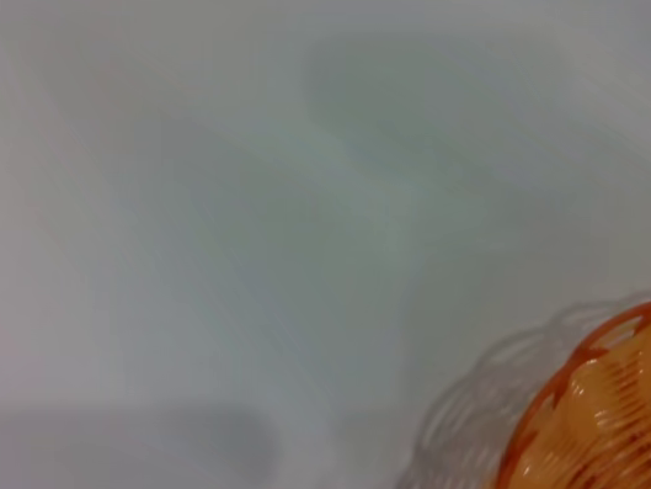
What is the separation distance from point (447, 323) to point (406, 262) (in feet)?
0.083

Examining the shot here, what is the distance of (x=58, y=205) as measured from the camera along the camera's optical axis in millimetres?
250

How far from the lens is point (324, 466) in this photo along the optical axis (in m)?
0.226

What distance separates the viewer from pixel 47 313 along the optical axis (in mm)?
235

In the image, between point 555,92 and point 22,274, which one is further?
point 555,92

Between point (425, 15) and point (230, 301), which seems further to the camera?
point (425, 15)

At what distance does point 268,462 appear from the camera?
22.4 cm

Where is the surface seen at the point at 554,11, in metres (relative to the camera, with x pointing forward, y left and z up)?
(0.318, -0.096, 0.098)

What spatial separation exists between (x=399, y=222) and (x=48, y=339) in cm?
12.2

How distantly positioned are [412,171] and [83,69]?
124mm

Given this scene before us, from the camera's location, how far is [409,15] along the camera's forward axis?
12.04 inches

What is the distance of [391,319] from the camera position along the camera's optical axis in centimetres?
25.0

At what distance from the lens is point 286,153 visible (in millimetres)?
271

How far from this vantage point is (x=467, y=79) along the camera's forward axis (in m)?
0.297

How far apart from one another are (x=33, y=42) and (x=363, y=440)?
18.2 cm

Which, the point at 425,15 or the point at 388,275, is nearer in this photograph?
the point at 388,275

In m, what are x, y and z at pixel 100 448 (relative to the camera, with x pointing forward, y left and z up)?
(0.220, 0.066, -0.060)

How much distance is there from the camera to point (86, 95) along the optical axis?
269 millimetres

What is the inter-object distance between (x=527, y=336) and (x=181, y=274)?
11.8 cm

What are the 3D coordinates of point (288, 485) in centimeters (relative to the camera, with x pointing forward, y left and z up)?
(22.2, 1.1, -7.2)
